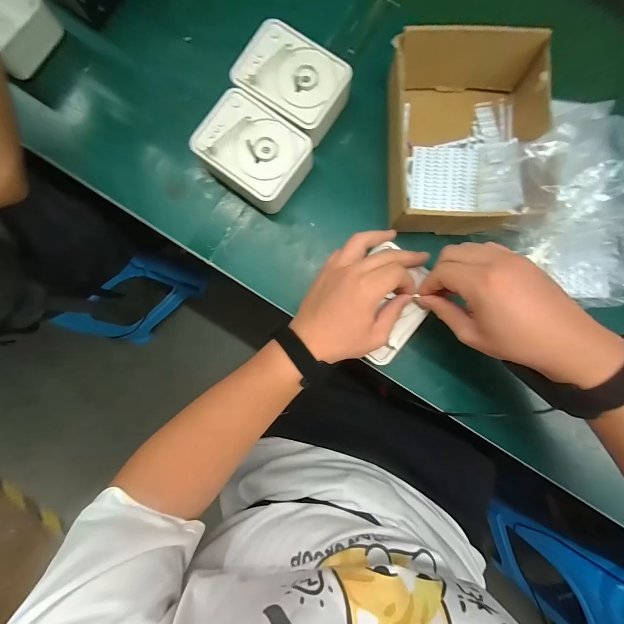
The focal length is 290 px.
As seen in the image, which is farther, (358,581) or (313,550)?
(313,550)

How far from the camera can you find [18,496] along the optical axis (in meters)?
1.01

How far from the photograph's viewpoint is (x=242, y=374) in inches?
11.94

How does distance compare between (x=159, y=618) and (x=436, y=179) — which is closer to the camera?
(x=159, y=618)

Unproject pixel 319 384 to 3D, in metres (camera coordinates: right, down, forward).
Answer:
(0.012, 0.124, 0.496)

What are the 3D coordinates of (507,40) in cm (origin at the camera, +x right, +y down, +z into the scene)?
(22.6, -31.4, 33.3)

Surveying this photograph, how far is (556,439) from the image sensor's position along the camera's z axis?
49.6cm

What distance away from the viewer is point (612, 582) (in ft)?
2.13

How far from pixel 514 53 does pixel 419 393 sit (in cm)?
42.4

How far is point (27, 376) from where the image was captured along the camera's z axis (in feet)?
3.44

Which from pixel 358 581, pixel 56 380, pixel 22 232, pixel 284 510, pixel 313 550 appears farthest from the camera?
pixel 56 380

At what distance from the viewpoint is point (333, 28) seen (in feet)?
1.28

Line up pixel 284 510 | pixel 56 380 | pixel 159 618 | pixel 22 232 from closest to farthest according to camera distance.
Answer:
pixel 159 618 < pixel 284 510 < pixel 22 232 < pixel 56 380

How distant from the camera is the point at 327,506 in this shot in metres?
0.36

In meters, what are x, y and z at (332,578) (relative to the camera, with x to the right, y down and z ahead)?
(0.017, 0.219, 0.237)

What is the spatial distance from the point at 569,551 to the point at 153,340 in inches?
55.14

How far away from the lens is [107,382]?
39.89 inches

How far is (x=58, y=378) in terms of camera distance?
1.12m

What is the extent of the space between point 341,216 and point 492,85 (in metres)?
0.25

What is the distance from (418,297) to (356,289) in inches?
3.61

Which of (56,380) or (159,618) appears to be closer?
(159,618)

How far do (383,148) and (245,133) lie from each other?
18.2 cm

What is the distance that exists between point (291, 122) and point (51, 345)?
122.9cm
